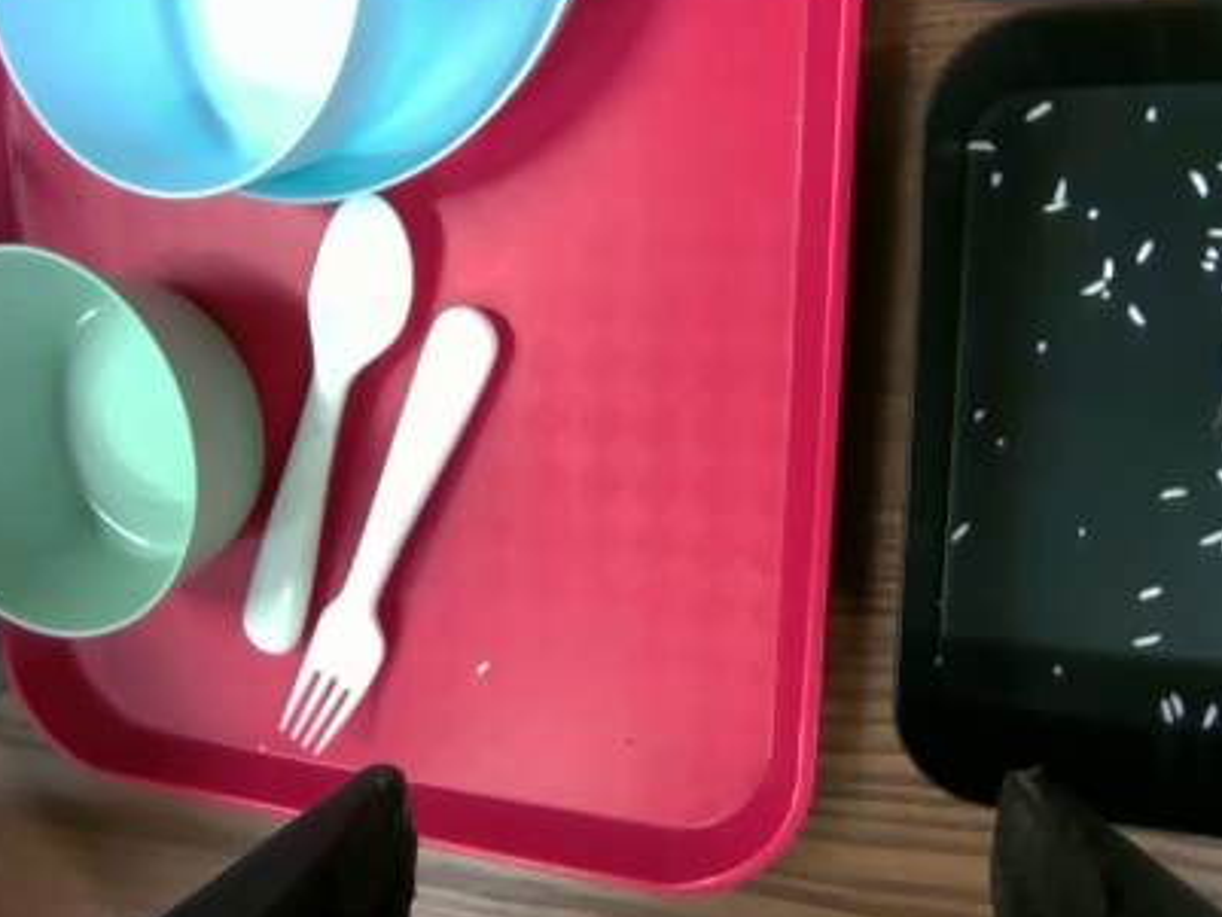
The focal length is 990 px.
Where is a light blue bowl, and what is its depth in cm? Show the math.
Pixel: (266, 53)
Endpoints: (1, 53), (537, 53)
Size in the image = 537 - 1 = 536 px
True size ~ 15.0 cm
Depth = focal length * true size / size in the image = 990 * 15.0 / 536 = 27.7 cm
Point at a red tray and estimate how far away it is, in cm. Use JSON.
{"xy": [632, 214], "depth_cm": 27.7}
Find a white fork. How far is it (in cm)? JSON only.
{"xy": [461, 345], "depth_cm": 29.2}
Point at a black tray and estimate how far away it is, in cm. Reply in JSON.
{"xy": [1086, 388], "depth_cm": 25.3}
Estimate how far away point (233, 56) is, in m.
0.295
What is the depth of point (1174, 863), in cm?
27.3
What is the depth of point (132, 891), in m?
0.382
